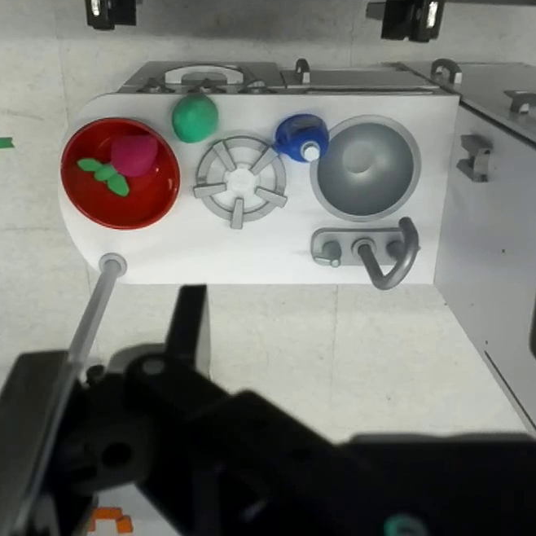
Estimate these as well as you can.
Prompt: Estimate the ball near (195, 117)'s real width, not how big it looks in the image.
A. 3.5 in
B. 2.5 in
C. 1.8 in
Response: B

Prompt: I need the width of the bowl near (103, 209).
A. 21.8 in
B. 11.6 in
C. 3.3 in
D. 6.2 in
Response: D

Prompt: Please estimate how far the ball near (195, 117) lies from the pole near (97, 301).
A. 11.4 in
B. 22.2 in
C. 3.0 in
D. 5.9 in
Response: A

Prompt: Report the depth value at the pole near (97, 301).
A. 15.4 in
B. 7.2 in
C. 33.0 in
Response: C

